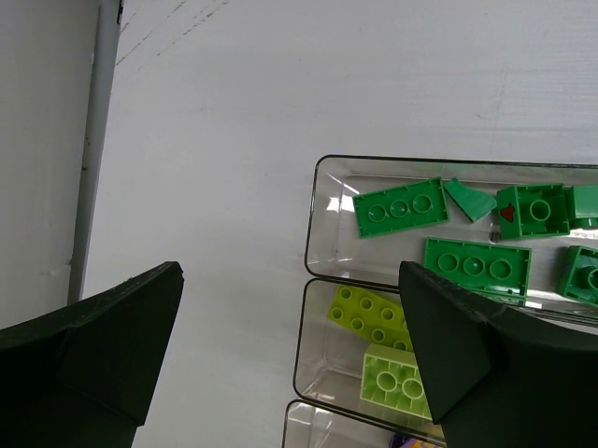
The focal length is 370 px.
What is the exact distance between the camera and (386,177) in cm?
27.3

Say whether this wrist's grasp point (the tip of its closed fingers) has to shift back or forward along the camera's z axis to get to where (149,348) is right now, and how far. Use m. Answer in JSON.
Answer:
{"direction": "back", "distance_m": 0.029}

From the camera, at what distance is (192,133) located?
1.133 ft

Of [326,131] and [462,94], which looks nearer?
[462,94]

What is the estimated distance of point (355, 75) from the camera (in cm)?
28.7

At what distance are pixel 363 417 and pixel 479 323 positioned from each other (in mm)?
159

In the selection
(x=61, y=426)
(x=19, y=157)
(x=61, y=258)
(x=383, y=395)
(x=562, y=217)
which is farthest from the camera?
(x=61, y=258)

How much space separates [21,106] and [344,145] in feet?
1.23

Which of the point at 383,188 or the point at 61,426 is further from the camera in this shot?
the point at 383,188

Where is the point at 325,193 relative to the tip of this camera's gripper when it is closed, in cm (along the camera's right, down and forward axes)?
(2.3, -4.1, 10.9)

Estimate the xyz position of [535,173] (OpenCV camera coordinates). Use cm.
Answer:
(12.9, -3.1, 20.0)

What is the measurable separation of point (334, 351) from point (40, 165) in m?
0.41

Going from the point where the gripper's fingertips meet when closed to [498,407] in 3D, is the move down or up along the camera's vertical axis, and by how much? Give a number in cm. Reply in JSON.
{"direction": "down", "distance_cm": 2.1}

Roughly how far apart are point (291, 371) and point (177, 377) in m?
0.12

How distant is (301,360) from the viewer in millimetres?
236

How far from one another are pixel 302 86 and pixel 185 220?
0.16 m

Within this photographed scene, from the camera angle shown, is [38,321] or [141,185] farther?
[141,185]

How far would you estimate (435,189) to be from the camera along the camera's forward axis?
25.1cm

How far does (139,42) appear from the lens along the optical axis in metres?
0.38

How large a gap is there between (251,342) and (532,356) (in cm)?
27.1

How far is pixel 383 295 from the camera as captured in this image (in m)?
0.25

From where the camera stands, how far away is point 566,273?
0.706 ft

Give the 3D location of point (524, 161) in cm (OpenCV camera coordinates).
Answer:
(14.8, -4.5, 24.0)

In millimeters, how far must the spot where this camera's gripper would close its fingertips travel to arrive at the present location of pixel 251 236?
170

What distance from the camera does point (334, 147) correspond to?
11.43 inches

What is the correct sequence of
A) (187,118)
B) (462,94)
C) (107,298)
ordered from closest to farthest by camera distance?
(107,298), (462,94), (187,118)

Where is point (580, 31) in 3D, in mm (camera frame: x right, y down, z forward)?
(178, -126, 232)
